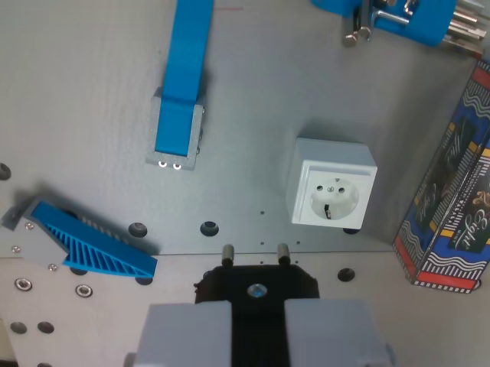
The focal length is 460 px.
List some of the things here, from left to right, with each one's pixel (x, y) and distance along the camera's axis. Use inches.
1. blue metal clamp device: [43, 233]; 15.9 in
2. blue ribbed plastic part: [89, 248]; 16.6 in
3. blue ribbed plastic part: [192, 20]; 13.6 in
4. white power socket: [330, 183]; 15.5 in
5. blue ribbed plastic part: [430, 21]; 13.5 in
6. blue metal clamp device: [457, 25]; 13.8 in

